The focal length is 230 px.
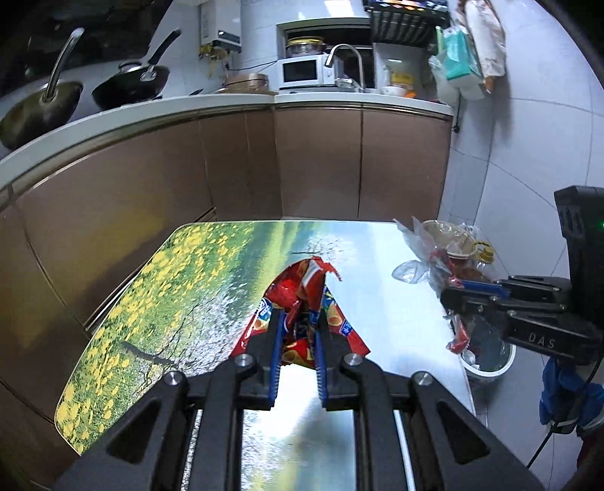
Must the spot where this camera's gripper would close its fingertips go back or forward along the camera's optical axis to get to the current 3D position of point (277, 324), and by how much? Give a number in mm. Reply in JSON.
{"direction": "back", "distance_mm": 31}

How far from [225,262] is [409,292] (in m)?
0.336

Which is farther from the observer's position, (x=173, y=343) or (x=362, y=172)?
(x=362, y=172)

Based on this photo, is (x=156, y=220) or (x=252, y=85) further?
(x=252, y=85)

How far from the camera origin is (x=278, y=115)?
1.048 m

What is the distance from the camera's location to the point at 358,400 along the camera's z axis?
2.37 inches

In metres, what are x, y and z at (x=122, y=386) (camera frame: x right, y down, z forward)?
(-0.244, 0.183, 0.212)

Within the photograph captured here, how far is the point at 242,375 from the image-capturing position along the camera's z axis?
0.068 meters

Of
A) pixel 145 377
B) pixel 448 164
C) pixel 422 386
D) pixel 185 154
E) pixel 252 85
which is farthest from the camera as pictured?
pixel 252 85

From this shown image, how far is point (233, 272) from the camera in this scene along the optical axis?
40.7 centimetres

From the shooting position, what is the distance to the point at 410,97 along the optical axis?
92.8cm

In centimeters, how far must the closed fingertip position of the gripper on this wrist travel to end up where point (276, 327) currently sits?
3.5

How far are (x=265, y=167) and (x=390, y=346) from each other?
1.017 meters

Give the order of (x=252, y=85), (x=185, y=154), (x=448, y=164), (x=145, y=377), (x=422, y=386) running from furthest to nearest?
(x=252, y=85) → (x=448, y=164) → (x=185, y=154) → (x=145, y=377) → (x=422, y=386)

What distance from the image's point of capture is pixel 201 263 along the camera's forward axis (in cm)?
43.4

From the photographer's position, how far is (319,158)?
112.8cm

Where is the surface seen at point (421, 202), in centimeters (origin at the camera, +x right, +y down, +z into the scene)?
(64.8, -27.5, 108.8)

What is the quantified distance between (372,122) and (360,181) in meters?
0.319

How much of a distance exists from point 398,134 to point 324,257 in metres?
0.878

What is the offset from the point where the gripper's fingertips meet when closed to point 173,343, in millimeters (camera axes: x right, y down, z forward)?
(-180, 93, 151)

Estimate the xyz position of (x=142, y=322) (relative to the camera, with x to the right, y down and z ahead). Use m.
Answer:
(-0.261, 0.113, 0.310)

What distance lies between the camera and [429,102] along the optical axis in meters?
0.774

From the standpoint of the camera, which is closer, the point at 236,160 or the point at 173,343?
the point at 173,343

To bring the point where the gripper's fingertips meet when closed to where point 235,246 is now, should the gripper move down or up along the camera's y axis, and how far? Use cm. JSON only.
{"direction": "up", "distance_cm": 5.1}

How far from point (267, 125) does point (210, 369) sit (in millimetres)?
1088

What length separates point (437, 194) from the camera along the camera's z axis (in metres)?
1.030

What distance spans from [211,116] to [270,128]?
0.477 meters
